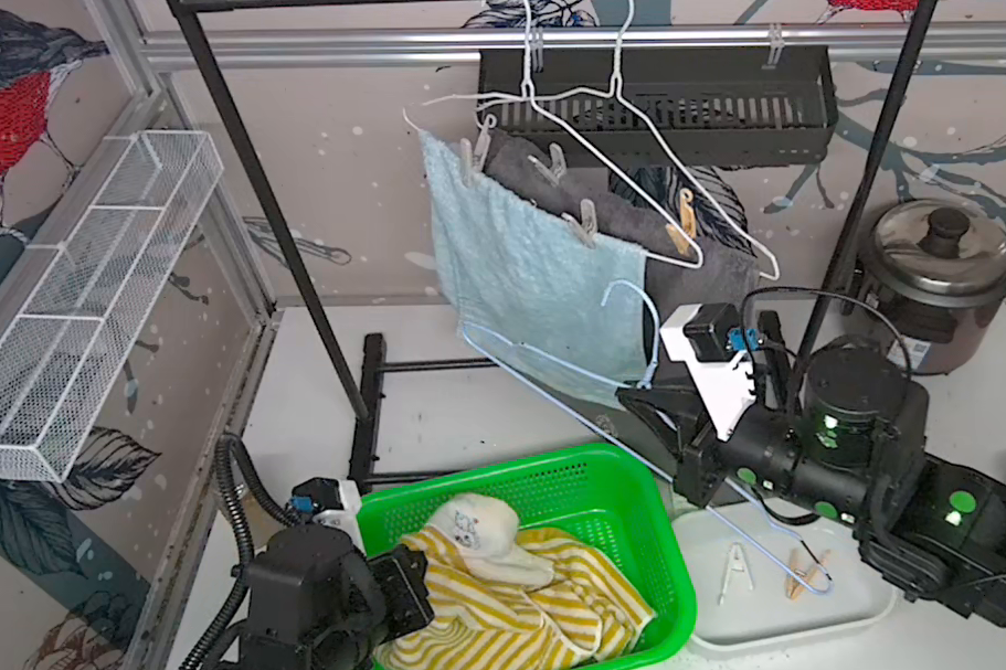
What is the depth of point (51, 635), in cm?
82.4
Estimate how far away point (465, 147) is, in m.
0.81
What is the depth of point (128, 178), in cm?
88.7
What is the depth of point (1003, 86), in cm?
100.8
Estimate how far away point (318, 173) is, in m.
1.10
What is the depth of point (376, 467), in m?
1.05
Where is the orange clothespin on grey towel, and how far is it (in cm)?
(685, 206), 74.4 cm
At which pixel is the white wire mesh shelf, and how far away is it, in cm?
(57, 357), 75.5 cm
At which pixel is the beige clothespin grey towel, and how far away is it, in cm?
(553, 173), 81.8 cm
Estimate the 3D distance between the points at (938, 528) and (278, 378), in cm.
97.2
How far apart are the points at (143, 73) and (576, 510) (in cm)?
73.6
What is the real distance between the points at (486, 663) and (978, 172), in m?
0.91
